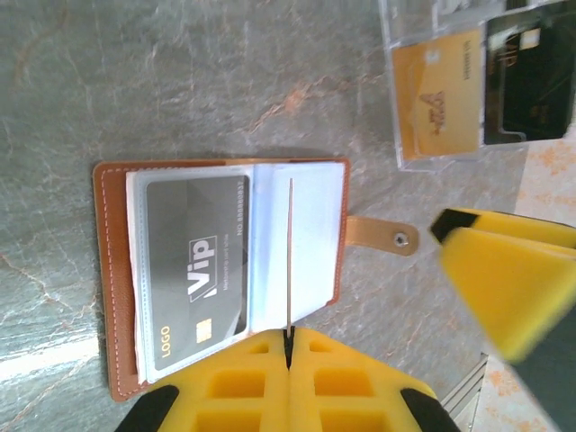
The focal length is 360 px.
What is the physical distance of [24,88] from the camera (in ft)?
0.37

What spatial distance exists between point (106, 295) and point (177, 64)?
3.91 inches

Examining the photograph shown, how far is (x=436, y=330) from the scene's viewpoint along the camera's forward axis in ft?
1.46

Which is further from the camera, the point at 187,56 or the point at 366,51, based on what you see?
the point at 366,51

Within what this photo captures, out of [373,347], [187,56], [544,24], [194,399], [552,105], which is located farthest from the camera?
[373,347]

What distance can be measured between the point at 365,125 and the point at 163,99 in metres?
0.15

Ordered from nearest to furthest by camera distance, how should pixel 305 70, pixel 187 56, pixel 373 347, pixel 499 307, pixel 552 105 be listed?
pixel 499 307 < pixel 187 56 < pixel 305 70 < pixel 552 105 < pixel 373 347

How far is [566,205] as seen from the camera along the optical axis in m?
0.58

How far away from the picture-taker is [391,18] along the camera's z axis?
9.46 inches

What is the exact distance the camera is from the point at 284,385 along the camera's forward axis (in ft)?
0.21

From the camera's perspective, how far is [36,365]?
0.13 meters

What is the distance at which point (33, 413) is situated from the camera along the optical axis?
136 millimetres

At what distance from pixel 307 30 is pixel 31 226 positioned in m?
0.16

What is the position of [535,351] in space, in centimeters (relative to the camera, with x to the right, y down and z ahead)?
(7.1, 3.8, 9.9)

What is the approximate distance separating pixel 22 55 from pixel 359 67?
0.604 feet

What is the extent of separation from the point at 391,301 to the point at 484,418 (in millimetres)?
554

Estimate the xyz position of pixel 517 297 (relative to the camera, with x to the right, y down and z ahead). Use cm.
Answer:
(6.8, 2.3, 10.1)

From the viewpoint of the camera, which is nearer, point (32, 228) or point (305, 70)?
point (32, 228)

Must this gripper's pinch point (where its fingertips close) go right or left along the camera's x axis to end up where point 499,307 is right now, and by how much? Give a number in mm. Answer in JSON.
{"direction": "right", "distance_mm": 63}

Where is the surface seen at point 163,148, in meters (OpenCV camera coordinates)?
(-0.051, -0.029, 0.151)

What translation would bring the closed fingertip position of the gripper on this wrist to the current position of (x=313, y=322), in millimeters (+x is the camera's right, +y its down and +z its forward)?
(20, 41, 161)

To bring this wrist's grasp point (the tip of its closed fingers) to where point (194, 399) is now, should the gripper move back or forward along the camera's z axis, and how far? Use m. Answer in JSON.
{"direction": "back", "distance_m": 0.035}

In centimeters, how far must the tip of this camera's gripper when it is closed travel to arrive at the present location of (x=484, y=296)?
6.4

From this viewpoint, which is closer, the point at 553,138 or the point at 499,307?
the point at 499,307

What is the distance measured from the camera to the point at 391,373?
67 mm

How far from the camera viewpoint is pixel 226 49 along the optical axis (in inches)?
6.35

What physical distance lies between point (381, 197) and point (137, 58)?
0.672 ft
